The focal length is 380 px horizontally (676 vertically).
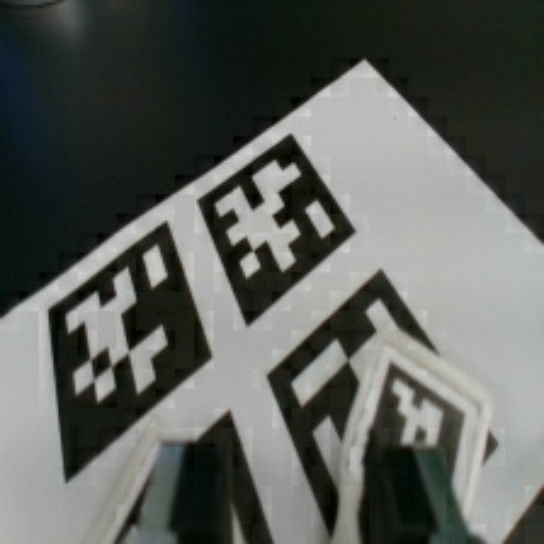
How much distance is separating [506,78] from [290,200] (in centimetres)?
11.0

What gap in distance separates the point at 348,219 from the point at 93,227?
0.354ft

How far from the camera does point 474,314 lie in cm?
12.6

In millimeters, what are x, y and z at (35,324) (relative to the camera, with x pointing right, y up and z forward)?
(-90, -12, 145)

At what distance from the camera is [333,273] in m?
0.14

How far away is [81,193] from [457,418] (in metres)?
0.16

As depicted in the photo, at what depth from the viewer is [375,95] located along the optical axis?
185 mm

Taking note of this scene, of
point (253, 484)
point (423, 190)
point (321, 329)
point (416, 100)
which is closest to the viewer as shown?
point (253, 484)

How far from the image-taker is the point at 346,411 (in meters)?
0.12

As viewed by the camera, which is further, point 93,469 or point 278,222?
point 278,222

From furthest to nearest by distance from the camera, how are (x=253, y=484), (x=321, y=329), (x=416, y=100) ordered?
(x=416, y=100) → (x=321, y=329) → (x=253, y=484)

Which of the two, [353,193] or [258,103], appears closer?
[353,193]

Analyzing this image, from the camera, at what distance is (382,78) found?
0.627 ft

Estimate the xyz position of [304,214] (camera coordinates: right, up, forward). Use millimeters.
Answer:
(12, 12, 155)

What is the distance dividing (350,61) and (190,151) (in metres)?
0.09

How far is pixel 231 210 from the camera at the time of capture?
16.1 centimetres

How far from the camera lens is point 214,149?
0.593 feet

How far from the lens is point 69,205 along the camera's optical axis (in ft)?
0.57

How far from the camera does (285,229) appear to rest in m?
0.15

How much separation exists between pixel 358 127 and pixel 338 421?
8.9cm

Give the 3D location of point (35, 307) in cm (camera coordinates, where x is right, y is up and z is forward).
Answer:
(-9.3, -0.9, 14.9)

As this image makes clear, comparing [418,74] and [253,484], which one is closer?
[253,484]

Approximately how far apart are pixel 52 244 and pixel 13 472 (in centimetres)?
6.2
